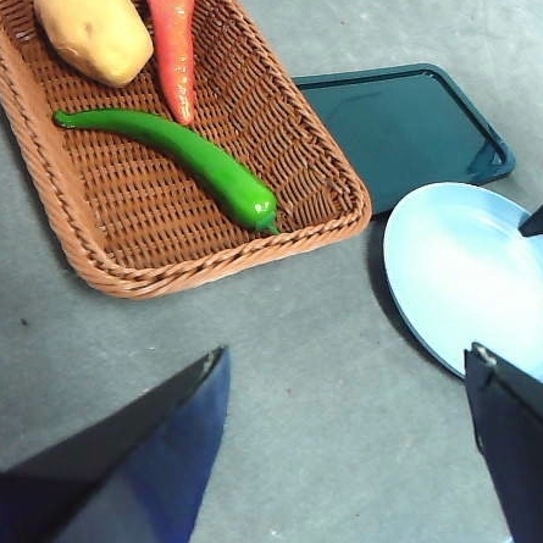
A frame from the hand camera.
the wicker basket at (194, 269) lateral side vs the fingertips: left
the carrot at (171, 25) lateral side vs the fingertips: left
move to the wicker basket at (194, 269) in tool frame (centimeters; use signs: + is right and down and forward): [-8.5, 4.4, 16.6]
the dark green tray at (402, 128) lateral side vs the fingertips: right
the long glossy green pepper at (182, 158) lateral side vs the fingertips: left
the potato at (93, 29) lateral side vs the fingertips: left
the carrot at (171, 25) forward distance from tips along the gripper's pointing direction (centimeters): 33.8
